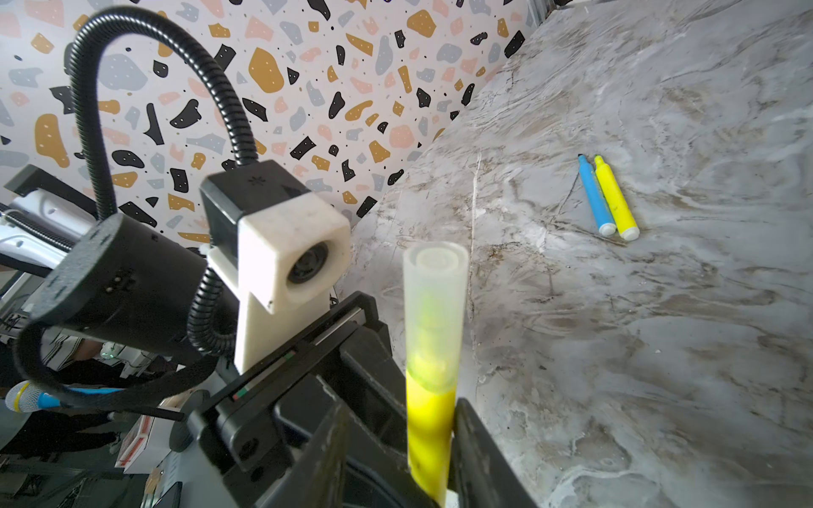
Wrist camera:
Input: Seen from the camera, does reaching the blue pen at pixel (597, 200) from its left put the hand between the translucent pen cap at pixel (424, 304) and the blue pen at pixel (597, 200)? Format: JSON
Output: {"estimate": "yes"}
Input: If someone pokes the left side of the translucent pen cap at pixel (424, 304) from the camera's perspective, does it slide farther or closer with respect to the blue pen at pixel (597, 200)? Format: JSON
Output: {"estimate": "closer"}
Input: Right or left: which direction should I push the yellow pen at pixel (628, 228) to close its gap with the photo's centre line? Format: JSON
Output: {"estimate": "left"}
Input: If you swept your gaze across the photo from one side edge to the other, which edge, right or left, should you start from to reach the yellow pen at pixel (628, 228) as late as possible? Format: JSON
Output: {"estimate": "left"}
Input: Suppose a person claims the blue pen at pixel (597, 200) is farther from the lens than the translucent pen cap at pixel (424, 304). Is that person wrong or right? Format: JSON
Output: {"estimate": "right"}
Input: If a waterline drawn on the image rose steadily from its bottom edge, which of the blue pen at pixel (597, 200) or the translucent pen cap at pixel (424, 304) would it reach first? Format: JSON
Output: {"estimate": "the translucent pen cap"}
